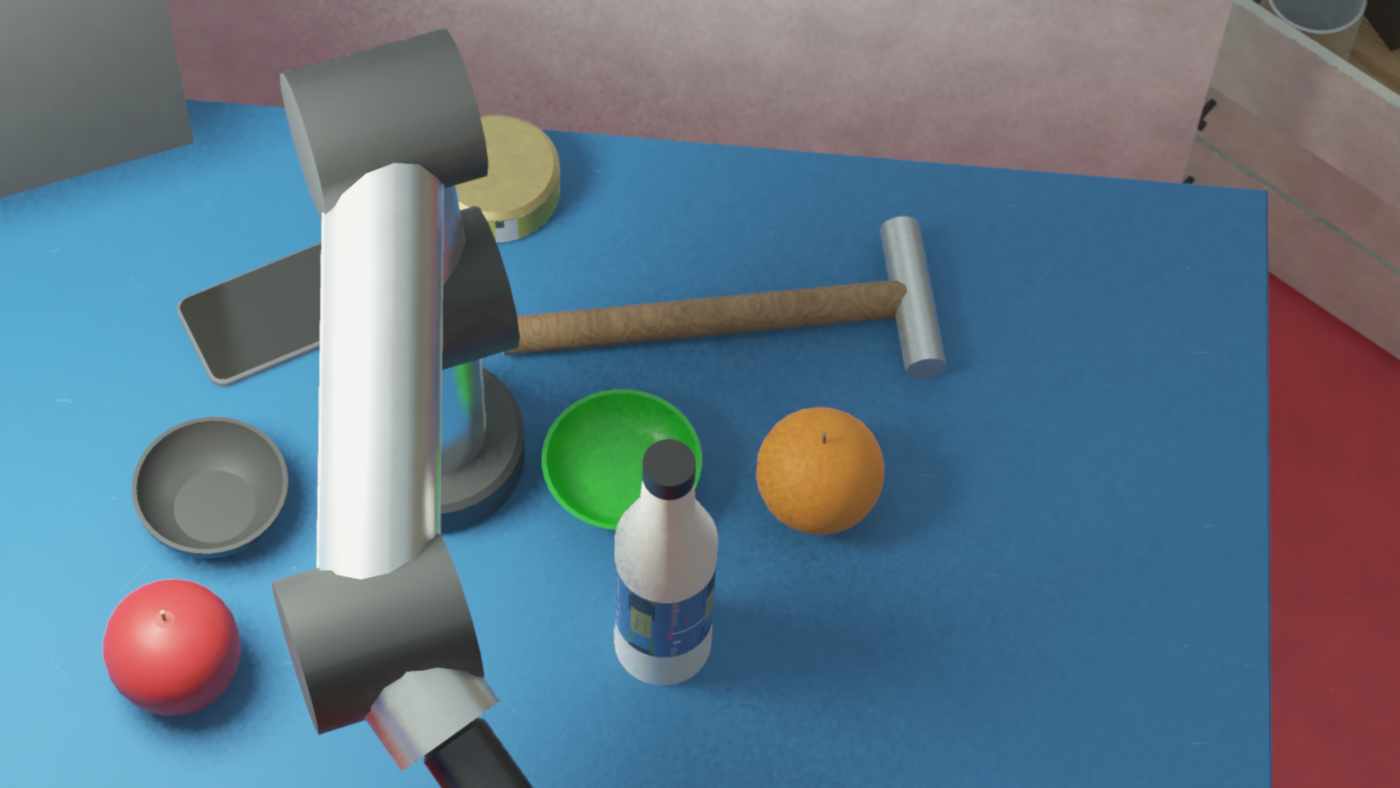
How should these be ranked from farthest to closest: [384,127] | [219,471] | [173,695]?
1. [219,471]
2. [173,695]
3. [384,127]

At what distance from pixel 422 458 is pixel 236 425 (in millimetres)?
298

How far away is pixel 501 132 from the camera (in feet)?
6.903

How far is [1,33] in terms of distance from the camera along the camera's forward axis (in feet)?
6.187

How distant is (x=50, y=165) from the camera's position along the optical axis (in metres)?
2.012

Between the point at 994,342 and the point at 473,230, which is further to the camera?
the point at 994,342

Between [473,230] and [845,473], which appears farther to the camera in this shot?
[845,473]

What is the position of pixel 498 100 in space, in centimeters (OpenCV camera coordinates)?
(-17.0, -24.8, 266.5)

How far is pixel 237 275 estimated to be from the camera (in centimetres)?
208.4

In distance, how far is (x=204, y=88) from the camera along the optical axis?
2686 mm

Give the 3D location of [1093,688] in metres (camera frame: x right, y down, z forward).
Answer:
(0.243, 0.182, 1.950)

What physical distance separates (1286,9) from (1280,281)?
1.424ft

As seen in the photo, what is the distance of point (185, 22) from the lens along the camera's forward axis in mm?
2606

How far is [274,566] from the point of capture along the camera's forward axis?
6.487ft

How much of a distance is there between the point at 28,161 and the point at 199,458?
8.55 inches

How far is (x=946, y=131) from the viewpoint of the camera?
2649 millimetres

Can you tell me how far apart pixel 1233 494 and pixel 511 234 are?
19.76 inches
